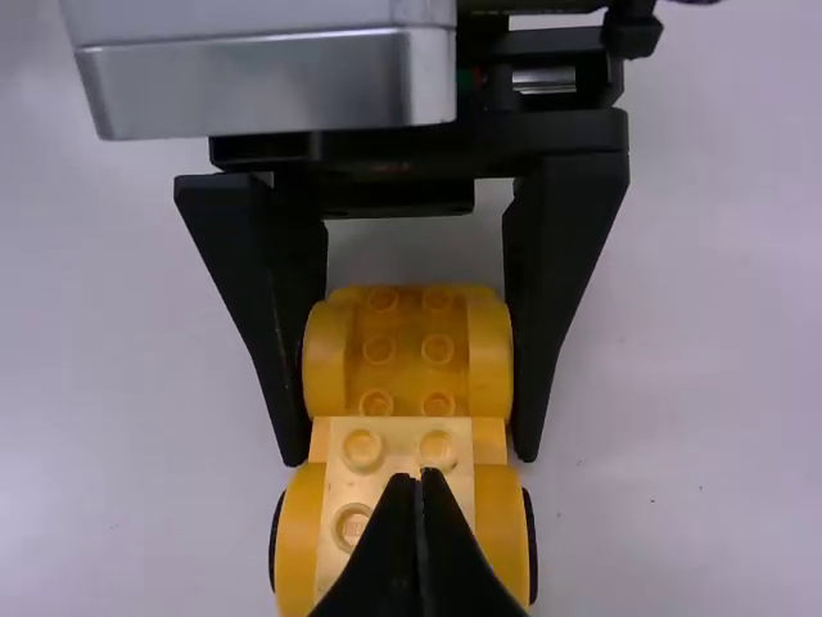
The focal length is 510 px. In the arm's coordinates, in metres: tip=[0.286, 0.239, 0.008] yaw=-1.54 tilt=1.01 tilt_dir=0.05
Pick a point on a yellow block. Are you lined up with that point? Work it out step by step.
Yellow block: at (401, 352)
Where the gripper would land if lowered straight down: (425, 538)
Error right in the image ≈ -0.004 m
Error up in the image ≈ 0.037 m
Image right, in the arm's axes = (cos(yaw), sin(yaw)) = (cos(-1.54), sin(-1.54)) = (0.031, -1.000)
Image up, in the arm's axes = (-sin(yaw), cos(yaw)) = (1.000, 0.031)
Move = error right × image right + error up × image up = -0.004 × (0.031, -1.000) + 0.037 × (1.000, 0.031) = (0.037, 0.005) m
New position = tip + move = (0.286, 0.239) + (0.037, 0.005) = (0.323, 0.244) m
Distance to move = √(0.037² + 0.005²) = 0.037 m
Lined up (within 0.02 m)? 0.037 ≥ 0.02, so no
